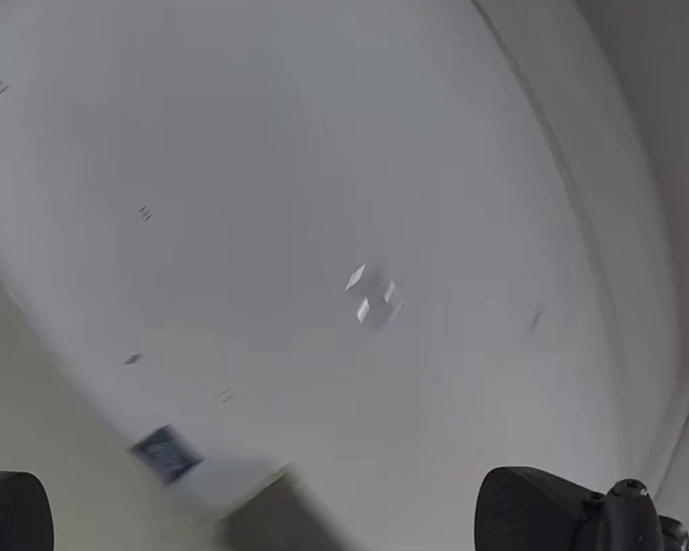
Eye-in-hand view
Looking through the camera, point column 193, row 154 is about 43.1 inches away.
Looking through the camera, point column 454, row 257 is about 64.2 inches away.
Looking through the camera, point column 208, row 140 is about 44.0 inches away.
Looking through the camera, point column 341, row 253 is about 53.2 inches away.
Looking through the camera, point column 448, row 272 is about 63.3 inches away.
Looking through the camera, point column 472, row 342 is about 66.3 inches away.
